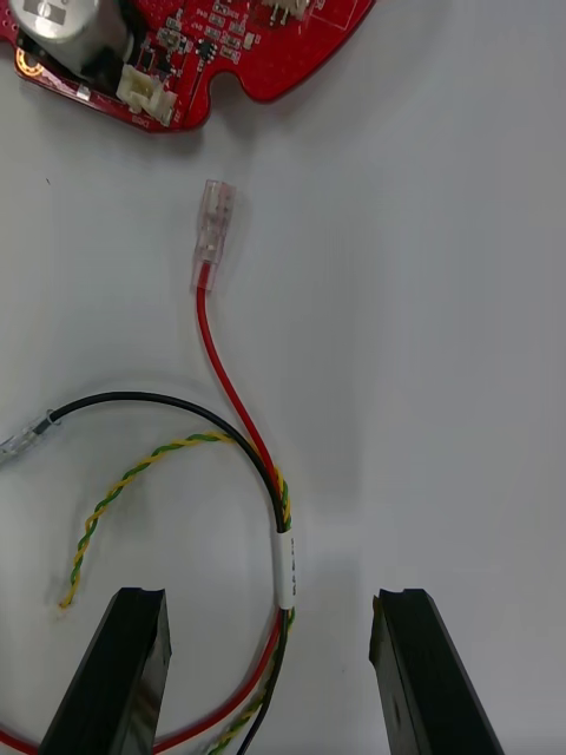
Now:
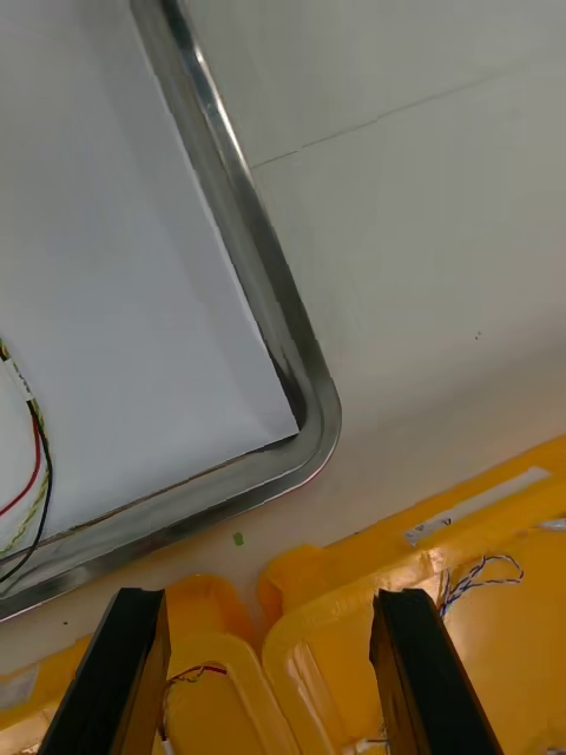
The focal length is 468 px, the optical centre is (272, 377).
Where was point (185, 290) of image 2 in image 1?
out of view
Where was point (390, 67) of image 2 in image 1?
out of view
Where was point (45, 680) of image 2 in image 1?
out of view
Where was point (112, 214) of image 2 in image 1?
out of view
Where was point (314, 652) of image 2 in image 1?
out of view
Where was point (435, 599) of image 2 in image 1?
out of view
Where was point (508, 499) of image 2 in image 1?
out of view
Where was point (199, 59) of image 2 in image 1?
out of view
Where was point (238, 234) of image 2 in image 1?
out of view
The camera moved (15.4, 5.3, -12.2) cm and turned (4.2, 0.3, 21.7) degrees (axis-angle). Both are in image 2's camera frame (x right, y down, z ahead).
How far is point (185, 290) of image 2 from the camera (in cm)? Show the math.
Same point in image 1: out of view, so can't triangulate
Depth by eye ≈ 25.2 cm
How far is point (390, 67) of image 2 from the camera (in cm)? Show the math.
Same point in image 1: out of view, so can't triangulate
Depth by eye ≈ 25.6 cm
